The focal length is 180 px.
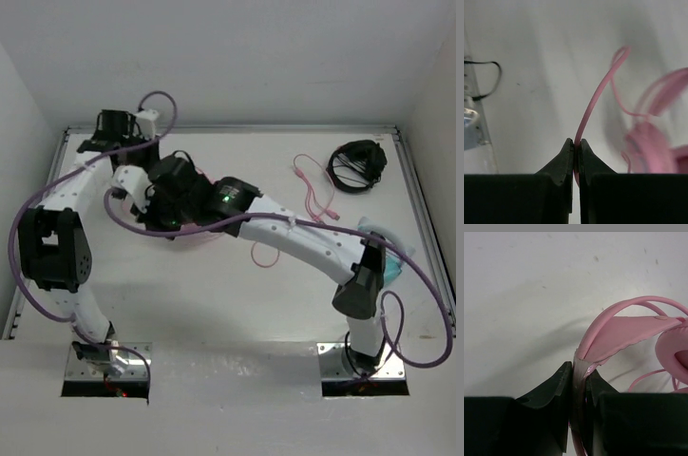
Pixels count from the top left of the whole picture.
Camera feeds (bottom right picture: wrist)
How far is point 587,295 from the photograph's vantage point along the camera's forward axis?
29.6 centimetres

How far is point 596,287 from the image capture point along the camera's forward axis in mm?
297

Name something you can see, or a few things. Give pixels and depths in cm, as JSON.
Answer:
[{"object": "headband", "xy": [622, 330], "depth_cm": 13.4}]

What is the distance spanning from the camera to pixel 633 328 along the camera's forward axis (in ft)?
0.441

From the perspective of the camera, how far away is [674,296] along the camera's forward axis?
1.018 ft

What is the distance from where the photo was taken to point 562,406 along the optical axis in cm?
9.0

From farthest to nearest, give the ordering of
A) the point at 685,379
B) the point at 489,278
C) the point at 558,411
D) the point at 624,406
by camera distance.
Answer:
the point at 489,278, the point at 685,379, the point at 558,411, the point at 624,406

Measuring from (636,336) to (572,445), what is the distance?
25.5 centimetres

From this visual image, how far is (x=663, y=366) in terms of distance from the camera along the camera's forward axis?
22.4cm

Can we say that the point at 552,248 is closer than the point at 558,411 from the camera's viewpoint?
No

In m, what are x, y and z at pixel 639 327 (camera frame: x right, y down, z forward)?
(0.048, -0.013, 0.135)

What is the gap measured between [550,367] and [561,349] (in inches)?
1.37

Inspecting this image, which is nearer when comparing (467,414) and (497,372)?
(467,414)

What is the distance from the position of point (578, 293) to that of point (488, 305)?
0.140 m

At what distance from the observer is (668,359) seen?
21.2cm

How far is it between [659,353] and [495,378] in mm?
243

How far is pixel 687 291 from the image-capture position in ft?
1.023

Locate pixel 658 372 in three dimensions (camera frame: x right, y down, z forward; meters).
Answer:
(0.146, 0.050, 0.314)
